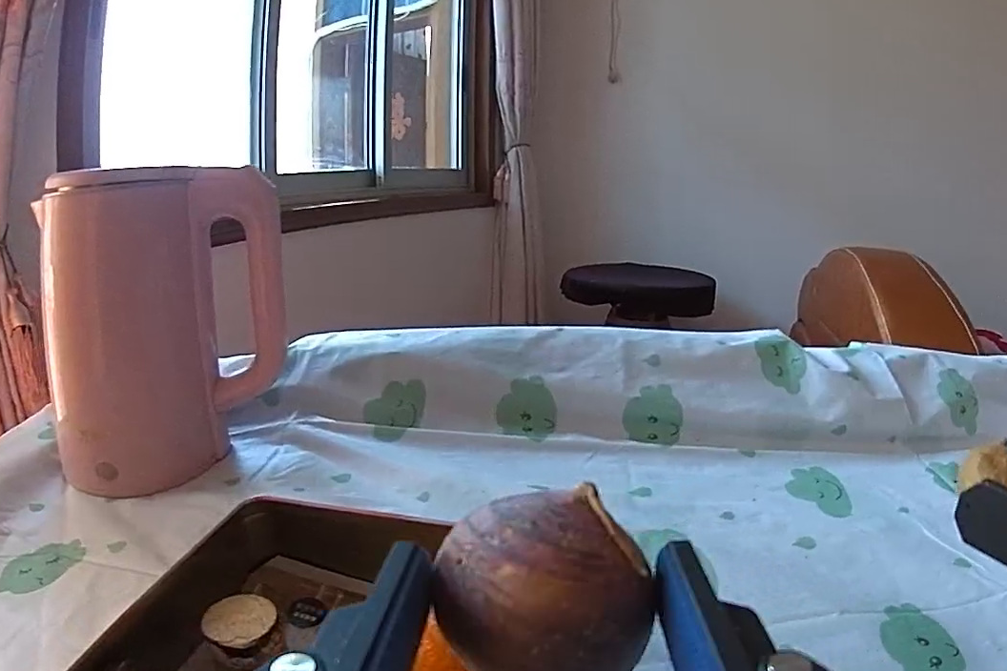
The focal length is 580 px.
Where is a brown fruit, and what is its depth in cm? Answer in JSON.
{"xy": [544, 597], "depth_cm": 10.4}
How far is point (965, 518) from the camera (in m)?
0.127
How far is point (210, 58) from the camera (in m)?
1.049
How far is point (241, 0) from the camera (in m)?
1.070
